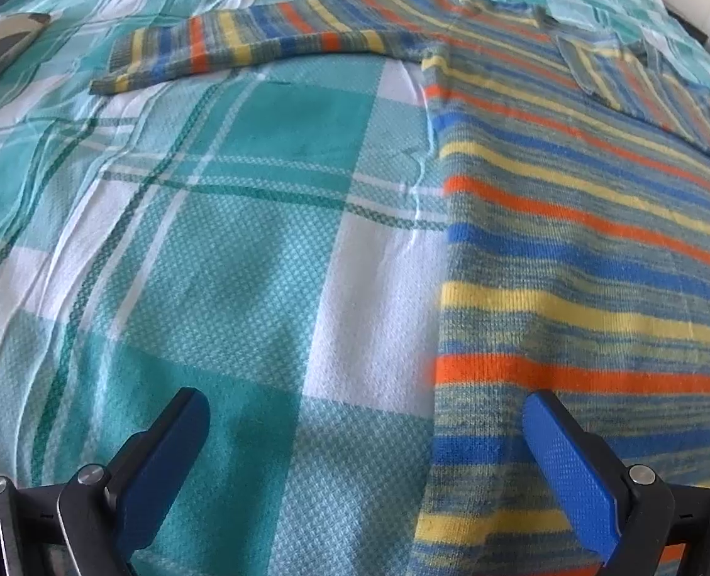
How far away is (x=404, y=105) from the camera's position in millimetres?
210

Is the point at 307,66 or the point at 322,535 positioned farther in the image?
the point at 307,66

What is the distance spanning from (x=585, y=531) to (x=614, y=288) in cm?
12.0

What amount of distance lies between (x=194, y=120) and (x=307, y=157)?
2.94 inches

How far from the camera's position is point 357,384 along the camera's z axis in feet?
0.421

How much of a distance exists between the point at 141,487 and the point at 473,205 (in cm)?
15.2

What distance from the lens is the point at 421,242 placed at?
159 millimetres

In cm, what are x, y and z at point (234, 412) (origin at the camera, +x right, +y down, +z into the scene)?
(-4.0, 4.2, 12.1)

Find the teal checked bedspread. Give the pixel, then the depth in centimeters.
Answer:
(243, 242), 15.3 centimeters

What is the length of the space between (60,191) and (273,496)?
0.185m

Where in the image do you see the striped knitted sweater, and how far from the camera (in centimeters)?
[619,255], 15.7 centimeters

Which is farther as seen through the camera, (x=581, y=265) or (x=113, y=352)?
(x=581, y=265)

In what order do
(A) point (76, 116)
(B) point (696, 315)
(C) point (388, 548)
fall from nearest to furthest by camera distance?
1. (C) point (388, 548)
2. (B) point (696, 315)
3. (A) point (76, 116)

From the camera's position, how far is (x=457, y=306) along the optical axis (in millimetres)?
136

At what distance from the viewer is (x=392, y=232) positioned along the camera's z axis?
162 mm

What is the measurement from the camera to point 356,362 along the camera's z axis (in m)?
0.132

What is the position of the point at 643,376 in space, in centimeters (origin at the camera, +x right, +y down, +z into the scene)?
(12.0, 3.7, 12.6)

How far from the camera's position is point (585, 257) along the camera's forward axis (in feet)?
0.502

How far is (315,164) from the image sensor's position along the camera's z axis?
0.178m
